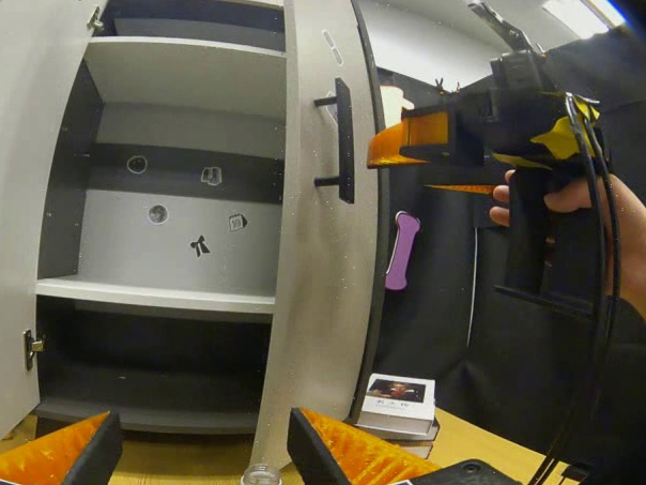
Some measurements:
[INFO] camera-to-spot at pixel (413,420) distance (cm): 60.6
[INFO] range to the spot at pixel (373,24) (cm): 122.7
[INFO] camera-to-cabinet at (178,195) distance (cm): 63.6
[INFO] range the spot at pixel (413,233) to the spot at pixel (3,236) (cm): 112.3
[INFO] the spot at pixel (413,233) camera range (cm): 116.6
